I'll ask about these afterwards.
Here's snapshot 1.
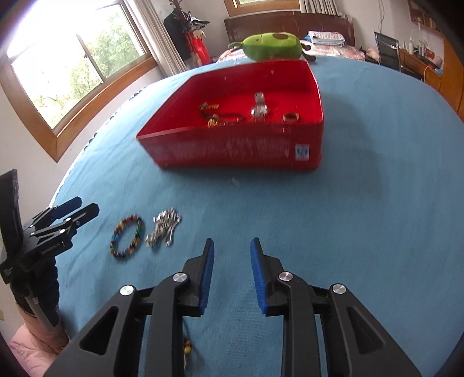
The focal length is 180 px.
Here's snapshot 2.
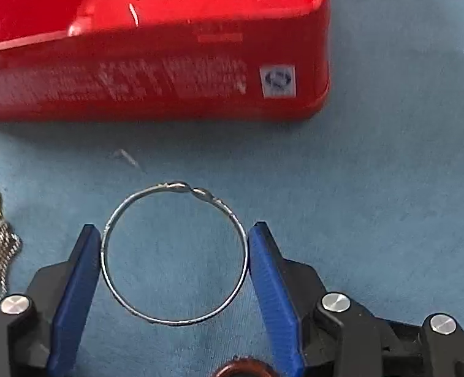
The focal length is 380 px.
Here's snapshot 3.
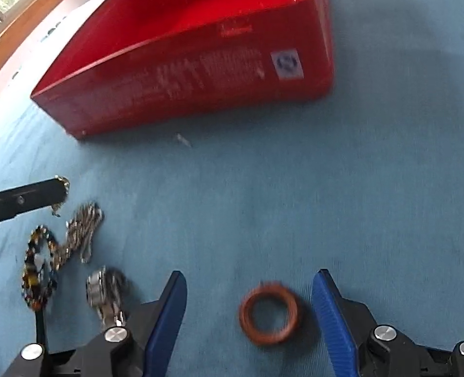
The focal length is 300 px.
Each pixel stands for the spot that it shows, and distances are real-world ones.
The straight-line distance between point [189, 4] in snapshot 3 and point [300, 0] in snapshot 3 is 26.1 centimeters.
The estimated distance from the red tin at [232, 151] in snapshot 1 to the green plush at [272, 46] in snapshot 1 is 41.3 centimeters.
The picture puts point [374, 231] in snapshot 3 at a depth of 12.1 centimeters.
